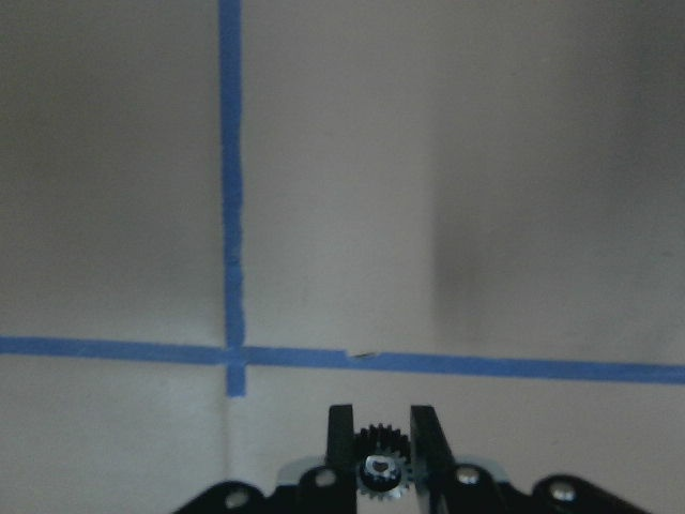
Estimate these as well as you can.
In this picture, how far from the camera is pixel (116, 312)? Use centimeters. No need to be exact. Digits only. 24
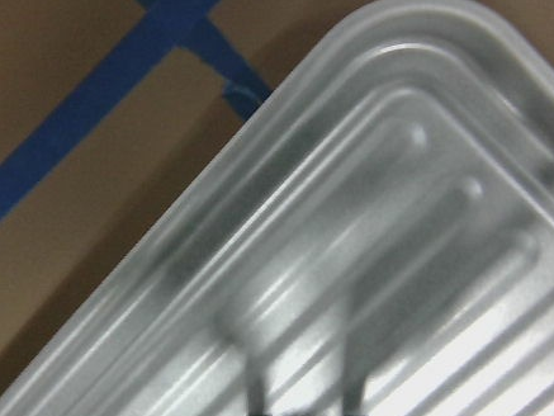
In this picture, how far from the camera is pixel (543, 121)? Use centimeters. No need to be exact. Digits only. 14
